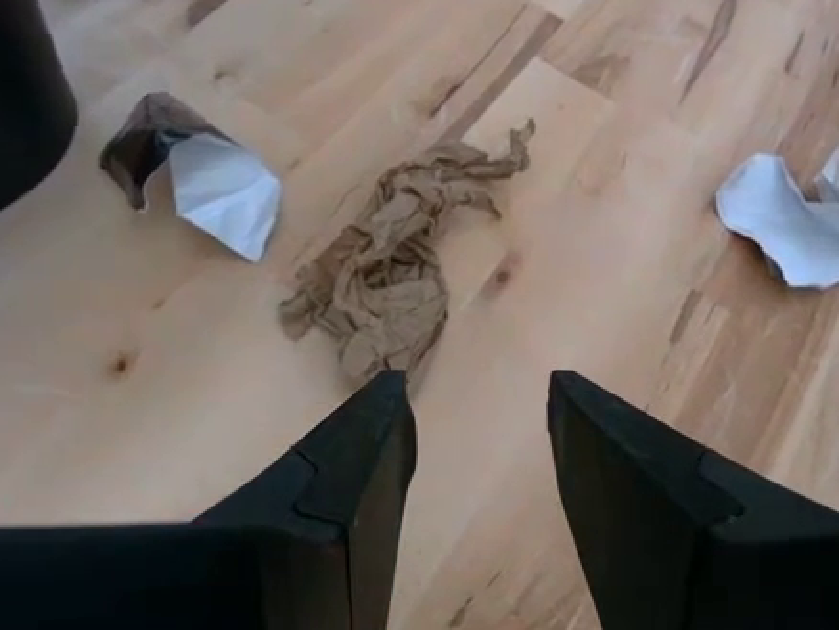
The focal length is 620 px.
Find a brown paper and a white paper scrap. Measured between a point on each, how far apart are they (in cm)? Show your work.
Brown paper: at (372, 288), depth ≈ 21.8 cm
White paper scrap: at (818, 236), depth ≈ 26.4 cm
Gap across the image ≈ 18.8 cm
Depth gap = 26.4 − 21.8 = 4.6 cm
Straight-line distance = √(gap across the image² + depth gap²) = √(18.8² + 4.6²) = 19.4 cm
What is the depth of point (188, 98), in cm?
26.8
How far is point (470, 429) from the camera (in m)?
0.223
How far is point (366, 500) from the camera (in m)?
0.068
